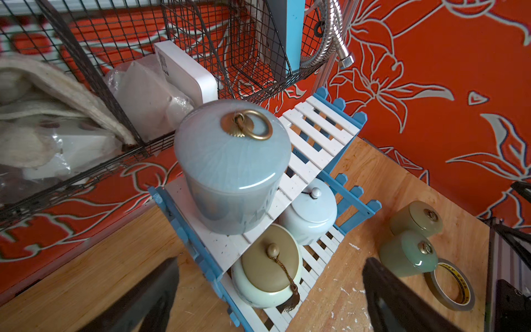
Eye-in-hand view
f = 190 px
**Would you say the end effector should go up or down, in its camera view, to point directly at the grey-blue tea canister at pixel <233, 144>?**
Up.

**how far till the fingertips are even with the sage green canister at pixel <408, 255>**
Roughly 20.3 centimetres.

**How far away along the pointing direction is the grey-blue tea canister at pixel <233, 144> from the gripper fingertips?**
Roughly 4.3 centimetres.

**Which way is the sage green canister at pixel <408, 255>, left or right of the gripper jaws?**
Right.

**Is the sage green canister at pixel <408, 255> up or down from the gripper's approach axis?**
Down.

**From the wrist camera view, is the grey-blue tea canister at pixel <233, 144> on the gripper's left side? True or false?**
True.

